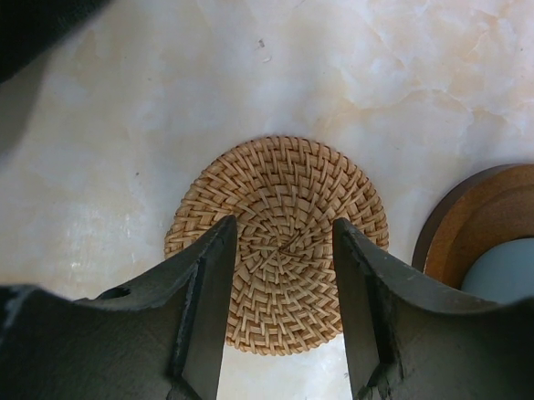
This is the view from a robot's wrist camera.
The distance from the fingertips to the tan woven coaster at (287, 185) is 1.8 centimeters.
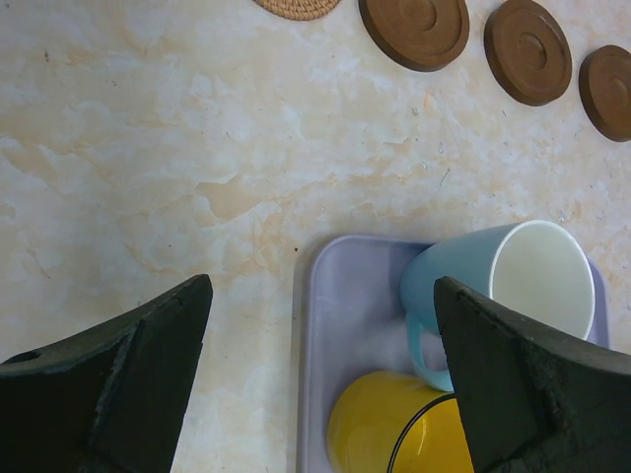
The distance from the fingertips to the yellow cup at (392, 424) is 9.8 centimeters.
